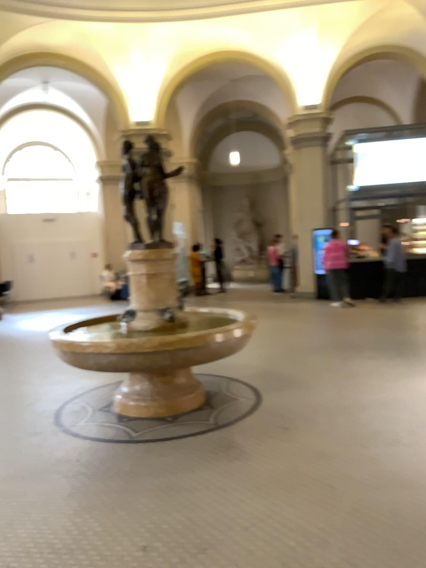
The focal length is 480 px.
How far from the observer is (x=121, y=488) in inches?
118

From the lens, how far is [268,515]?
261 cm

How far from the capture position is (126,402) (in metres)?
4.31

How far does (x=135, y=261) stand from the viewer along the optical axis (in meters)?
4.44

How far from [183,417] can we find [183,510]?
1455 mm

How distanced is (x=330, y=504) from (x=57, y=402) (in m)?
3.06

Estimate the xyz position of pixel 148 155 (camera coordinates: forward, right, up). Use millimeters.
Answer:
(4540, -611, 1220)

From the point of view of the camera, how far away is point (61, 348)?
3.97m

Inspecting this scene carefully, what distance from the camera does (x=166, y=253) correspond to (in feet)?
14.8

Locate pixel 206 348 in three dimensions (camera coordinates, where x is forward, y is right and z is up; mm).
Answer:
(3846, -54, -518)

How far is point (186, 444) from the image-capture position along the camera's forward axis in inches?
142

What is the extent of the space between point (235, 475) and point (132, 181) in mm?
2704

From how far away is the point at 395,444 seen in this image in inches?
135

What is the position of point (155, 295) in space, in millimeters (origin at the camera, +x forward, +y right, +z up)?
(4454, -537, -105)

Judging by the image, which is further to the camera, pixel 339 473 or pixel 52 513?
pixel 339 473

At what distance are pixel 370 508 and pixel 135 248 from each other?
9.41ft

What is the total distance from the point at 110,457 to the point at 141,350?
795 millimetres

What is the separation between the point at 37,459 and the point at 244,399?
1.87m

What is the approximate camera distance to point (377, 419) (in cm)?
388
